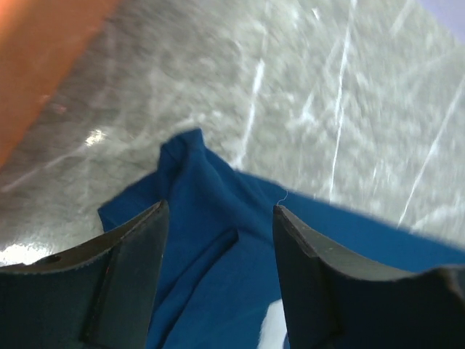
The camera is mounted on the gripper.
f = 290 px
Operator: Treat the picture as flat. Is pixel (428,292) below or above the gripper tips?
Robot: Below
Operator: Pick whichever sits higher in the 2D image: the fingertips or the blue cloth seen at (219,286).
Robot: The fingertips
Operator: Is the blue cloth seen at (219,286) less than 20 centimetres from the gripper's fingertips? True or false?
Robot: True
